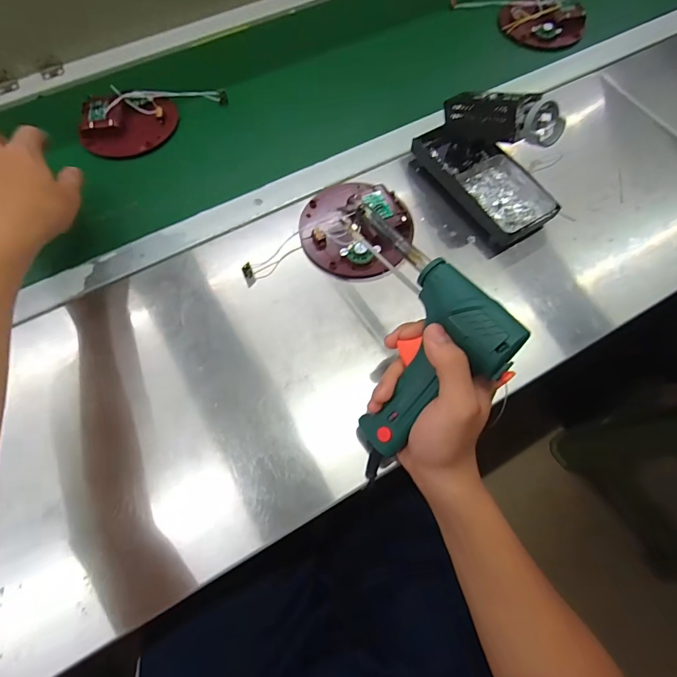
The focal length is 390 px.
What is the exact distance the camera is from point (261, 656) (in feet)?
1.224

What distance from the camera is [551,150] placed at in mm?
496

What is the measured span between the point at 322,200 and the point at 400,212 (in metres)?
0.092

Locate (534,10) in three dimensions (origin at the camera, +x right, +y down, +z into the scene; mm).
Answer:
(296, -496, 594)

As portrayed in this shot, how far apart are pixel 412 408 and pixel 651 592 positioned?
1169mm

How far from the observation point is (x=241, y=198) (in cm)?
44.8

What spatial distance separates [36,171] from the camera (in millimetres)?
358

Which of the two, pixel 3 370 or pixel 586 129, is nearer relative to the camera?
pixel 3 370

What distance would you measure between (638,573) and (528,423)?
0.435m

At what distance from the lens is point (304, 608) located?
414mm

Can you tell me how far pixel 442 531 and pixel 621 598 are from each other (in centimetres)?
112.8

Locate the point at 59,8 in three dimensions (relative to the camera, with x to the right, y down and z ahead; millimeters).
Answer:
(-568, -672, 801)

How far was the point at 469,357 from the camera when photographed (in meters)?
0.267

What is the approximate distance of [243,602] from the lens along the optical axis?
1.363 feet

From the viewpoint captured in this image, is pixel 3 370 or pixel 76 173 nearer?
pixel 3 370

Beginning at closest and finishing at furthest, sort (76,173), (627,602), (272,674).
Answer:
(272,674)
(76,173)
(627,602)

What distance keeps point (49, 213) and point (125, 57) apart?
38.1 centimetres

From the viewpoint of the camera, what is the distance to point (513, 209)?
1.412ft

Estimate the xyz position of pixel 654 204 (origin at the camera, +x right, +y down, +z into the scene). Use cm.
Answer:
(36.3, -15.5, 45.2)

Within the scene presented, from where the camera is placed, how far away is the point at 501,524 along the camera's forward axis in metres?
0.298

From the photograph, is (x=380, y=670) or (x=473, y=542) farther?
(x=380, y=670)

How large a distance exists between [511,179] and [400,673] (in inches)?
20.76

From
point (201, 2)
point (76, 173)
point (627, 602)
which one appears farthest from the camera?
point (627, 602)
